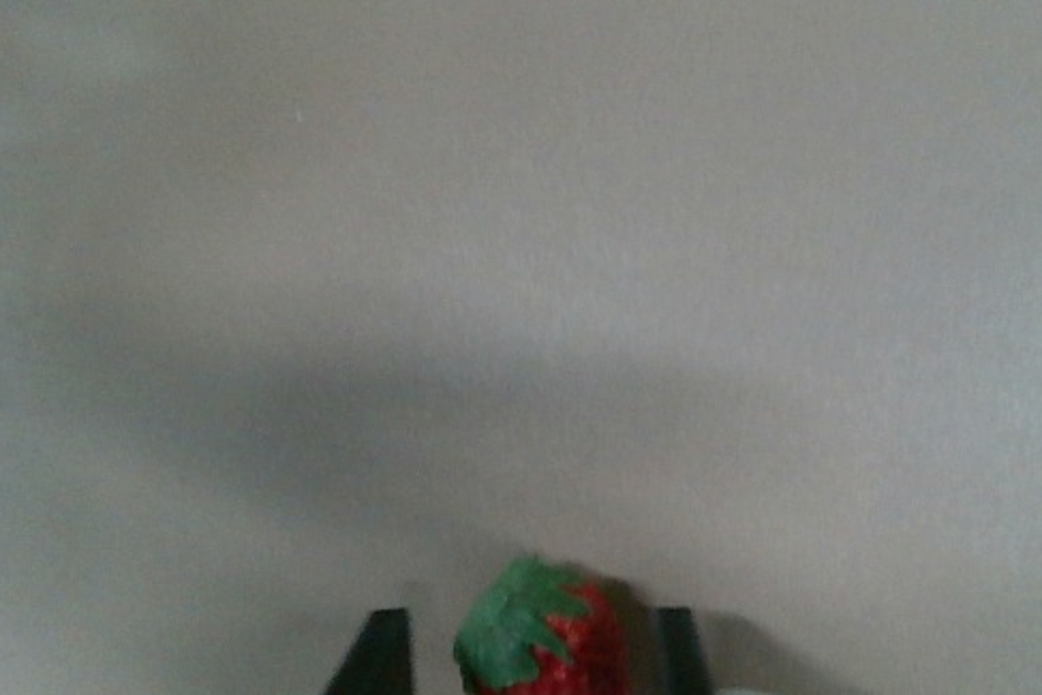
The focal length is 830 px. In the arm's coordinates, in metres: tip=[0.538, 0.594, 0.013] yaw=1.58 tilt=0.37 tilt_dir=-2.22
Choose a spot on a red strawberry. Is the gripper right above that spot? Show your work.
Red strawberry: pixel (546, 653)
Spot straight below the gripper: (530, 648)
Gap right in the picture ≈ 0.009 m
Gap up in the picture ≈ 0.003 m
Picture right, in the arm's axes = (cos(yaw), sin(yaw)) = (cos(1.58), sin(1.58)) = (-0.009, 1.000)
Picture up, in the arm's axes = (-sin(yaw), cos(yaw)) = (-1.000, -0.009)
Move = gap right * picture right + gap up * picture up = 0.009 * (-0.009, 1.000) + 0.003 * (-1.000, -0.009) = (-0.003, 0.009) m
New position = tip + move = (0.538, 0.594) + (-0.003, 0.009) = (0.535, 0.603) m
Length of the move = sqrt((-0.003)^2 + 0.009^2) = 0.009 m
Lined up (within 0.02 m)? 0.009 < 0.02, so yes
